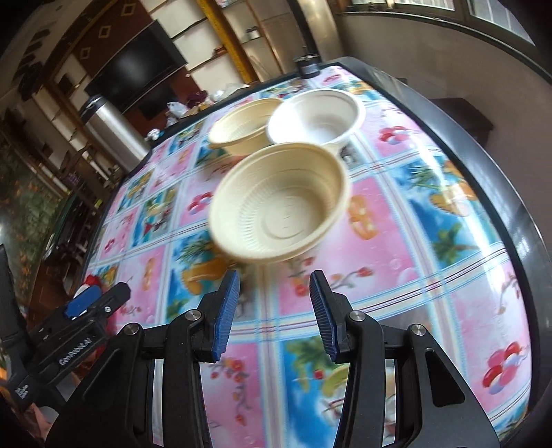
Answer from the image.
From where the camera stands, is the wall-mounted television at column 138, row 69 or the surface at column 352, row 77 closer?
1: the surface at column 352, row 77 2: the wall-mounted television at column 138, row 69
1
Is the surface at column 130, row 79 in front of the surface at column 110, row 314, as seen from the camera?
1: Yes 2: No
2
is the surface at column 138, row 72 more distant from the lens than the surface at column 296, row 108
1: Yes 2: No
1
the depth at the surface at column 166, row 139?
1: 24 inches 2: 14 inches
1
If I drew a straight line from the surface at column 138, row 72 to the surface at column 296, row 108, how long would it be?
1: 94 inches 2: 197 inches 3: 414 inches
1
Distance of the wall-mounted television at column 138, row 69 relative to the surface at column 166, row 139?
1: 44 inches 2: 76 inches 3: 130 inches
2
